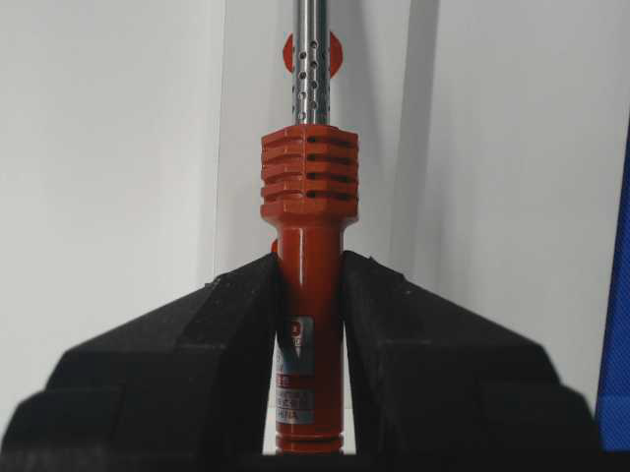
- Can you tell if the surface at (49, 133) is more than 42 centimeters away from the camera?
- No.
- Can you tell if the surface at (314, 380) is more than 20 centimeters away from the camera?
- No.
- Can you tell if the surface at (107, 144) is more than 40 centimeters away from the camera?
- No.
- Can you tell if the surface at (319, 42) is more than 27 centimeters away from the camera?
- No.
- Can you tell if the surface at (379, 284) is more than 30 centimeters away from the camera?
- No.
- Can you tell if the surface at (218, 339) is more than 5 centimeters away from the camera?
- Yes.
